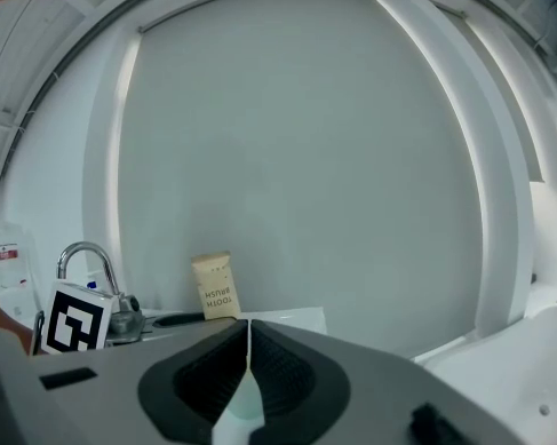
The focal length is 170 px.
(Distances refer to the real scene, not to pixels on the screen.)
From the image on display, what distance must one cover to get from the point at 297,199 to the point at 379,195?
0.263m

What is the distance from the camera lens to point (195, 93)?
0.564m

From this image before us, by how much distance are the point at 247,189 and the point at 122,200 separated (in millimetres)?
565

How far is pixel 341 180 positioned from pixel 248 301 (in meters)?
0.489

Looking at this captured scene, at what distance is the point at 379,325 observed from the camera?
50.2 centimetres

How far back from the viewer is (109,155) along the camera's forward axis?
1.741 feet

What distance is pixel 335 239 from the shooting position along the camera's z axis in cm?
52.8

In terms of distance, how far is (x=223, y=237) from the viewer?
0.540m

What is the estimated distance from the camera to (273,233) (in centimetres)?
53.5

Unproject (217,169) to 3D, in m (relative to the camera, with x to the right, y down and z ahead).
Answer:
(-0.200, -0.181, 0.548)

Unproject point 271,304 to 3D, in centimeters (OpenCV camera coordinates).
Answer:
(-1.7, 26.6, 52.4)

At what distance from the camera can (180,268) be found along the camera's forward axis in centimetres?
54.1

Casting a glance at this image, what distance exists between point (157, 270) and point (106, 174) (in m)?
0.493

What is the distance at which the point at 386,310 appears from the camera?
0.507 metres

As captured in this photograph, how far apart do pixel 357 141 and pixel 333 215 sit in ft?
0.861

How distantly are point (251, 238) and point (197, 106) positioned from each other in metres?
0.553

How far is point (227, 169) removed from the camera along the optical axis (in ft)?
1.795

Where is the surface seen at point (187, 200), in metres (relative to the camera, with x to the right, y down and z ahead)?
(-0.318, -0.081, 0.550)
